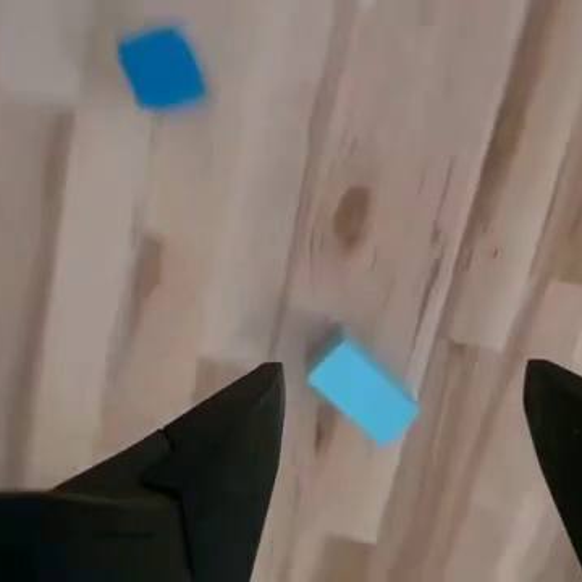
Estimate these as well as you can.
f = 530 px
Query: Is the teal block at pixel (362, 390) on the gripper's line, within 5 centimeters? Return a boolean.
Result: false
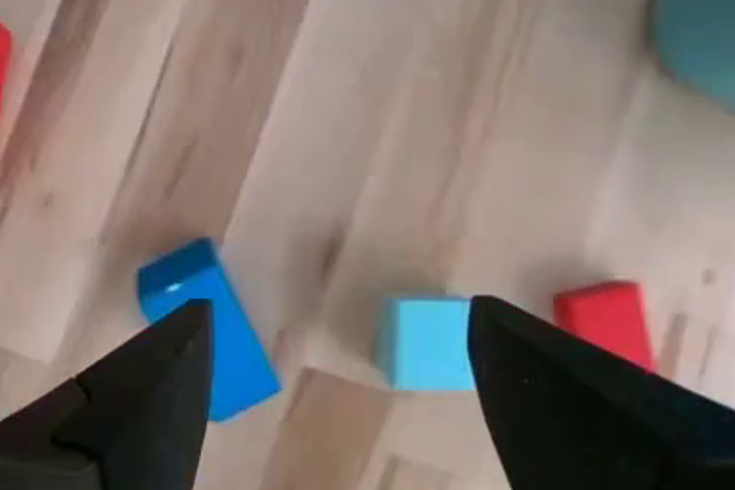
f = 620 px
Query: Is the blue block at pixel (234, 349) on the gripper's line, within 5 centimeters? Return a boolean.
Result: false
